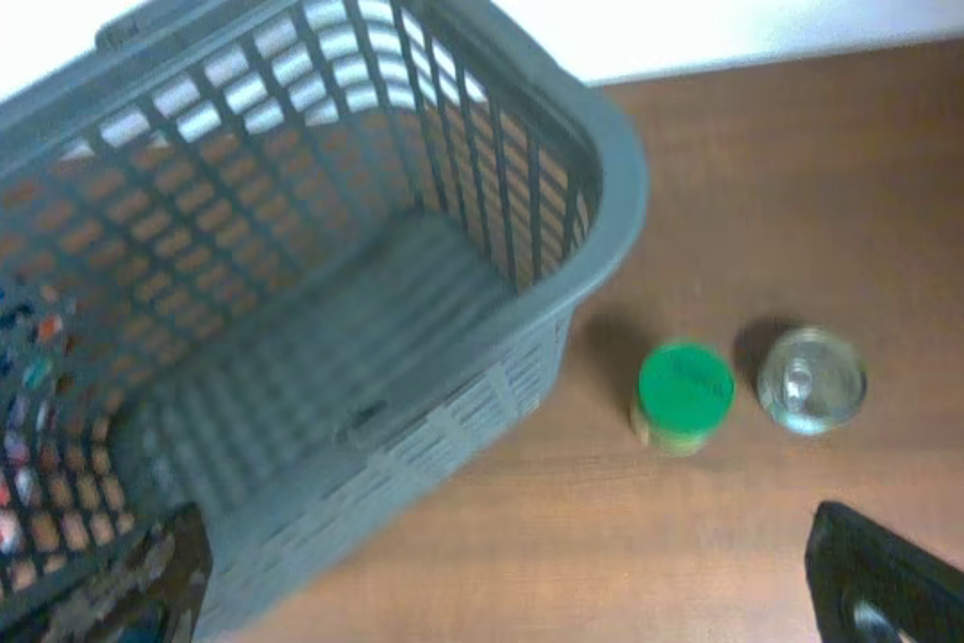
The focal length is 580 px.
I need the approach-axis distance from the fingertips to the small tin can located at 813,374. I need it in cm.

32.0 centimetres

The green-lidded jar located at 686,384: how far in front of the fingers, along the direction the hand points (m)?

0.278 metres

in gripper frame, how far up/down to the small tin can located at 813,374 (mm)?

down: 154 millimetres

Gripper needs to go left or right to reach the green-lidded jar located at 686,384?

right

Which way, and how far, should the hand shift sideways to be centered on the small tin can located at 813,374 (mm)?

right: 232 millimetres

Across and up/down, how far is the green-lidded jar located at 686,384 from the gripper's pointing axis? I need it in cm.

right: 11.9 centimetres and down: 13.8 centimetres

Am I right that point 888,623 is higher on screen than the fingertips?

no

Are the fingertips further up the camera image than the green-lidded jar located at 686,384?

no

